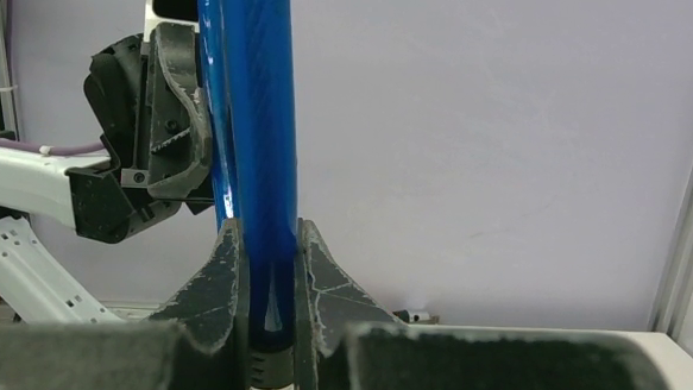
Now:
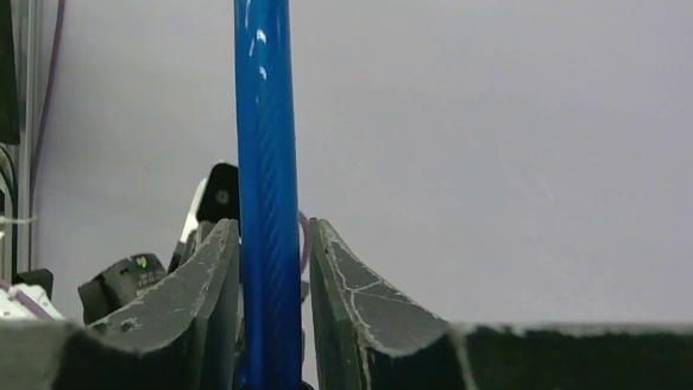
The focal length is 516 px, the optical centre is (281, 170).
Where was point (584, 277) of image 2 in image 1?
[531, 100]
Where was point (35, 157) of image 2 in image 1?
[6, 28]
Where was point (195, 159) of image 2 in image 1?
hidden
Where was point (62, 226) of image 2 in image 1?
[43, 93]
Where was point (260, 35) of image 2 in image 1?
moved
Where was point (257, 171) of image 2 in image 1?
moved
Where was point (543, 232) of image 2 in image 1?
[495, 61]
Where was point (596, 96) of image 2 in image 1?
out of view
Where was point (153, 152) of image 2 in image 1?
[124, 12]
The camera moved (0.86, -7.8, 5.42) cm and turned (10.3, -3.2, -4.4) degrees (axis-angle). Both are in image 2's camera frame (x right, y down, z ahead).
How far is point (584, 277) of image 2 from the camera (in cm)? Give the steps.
In image 1: (531, 100)
Lens distortion: small
With the camera's turn undone = (531, 100) rotated by (-10.3, 3.2, 4.4) degrees = (567, 213)
Shift in y = 213 - 277 = -64 px
Pixels from centre = 213 - 170 = 43 px
Depth = (focal length × move down - pixels from centre × move ahead) / shift = (516 × (-7.8) - 43 × 5.42) / (-64) = (-4024.8 - 233.06) / (-64) = -4257.86 / (-64) = 66.5 cm
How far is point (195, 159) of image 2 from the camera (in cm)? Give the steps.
In image 1: hidden, so can't triangulate
Depth by eye ≈ 68.5 cm
